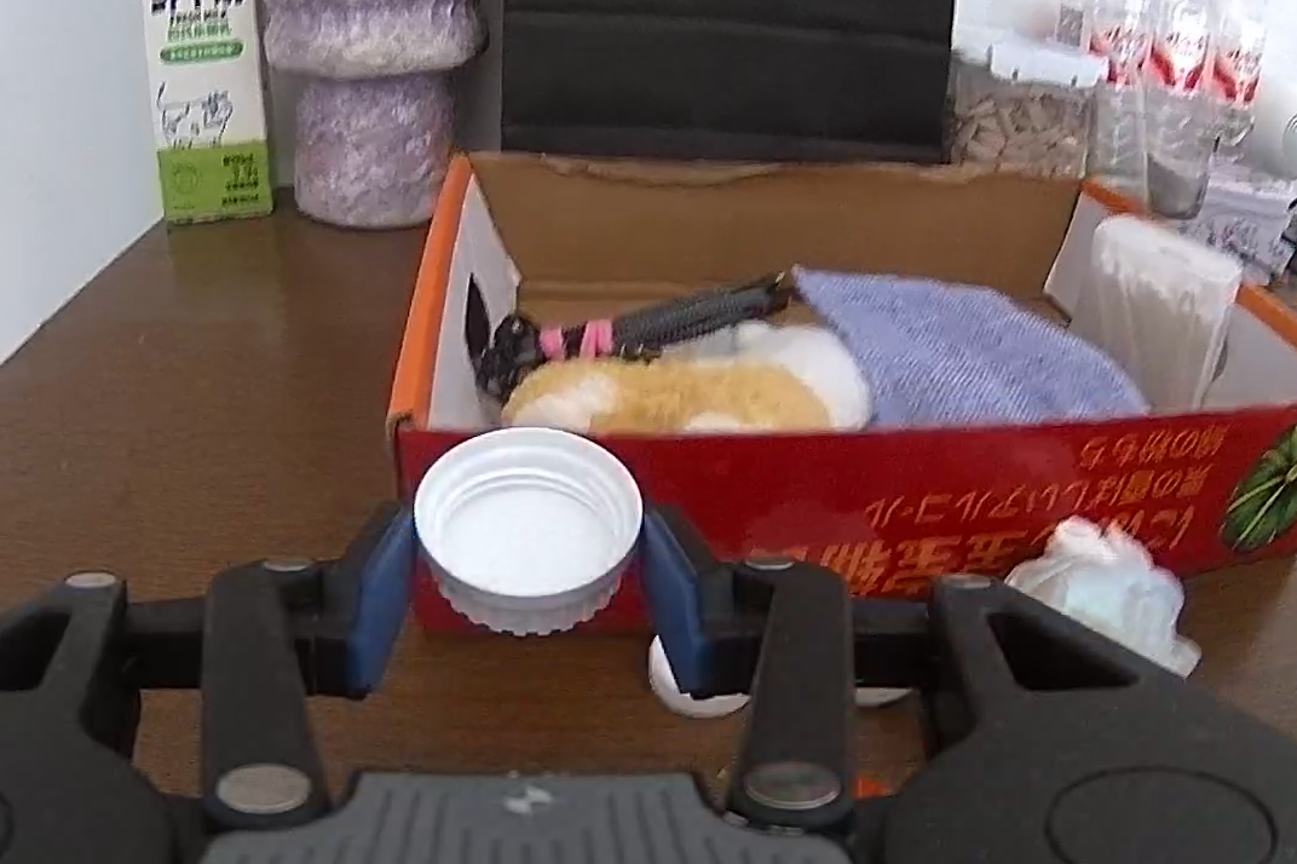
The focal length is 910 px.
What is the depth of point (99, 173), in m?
0.649
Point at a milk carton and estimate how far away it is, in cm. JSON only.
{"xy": [203, 36], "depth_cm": 50.5}
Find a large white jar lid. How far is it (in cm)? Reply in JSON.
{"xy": [528, 530], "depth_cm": 13.6}
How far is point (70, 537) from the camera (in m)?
0.271
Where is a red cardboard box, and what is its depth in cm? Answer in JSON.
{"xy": [963, 497], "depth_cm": 21.5}
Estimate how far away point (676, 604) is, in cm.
10.9
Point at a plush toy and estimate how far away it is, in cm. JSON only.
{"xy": [697, 395], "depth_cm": 24.0}
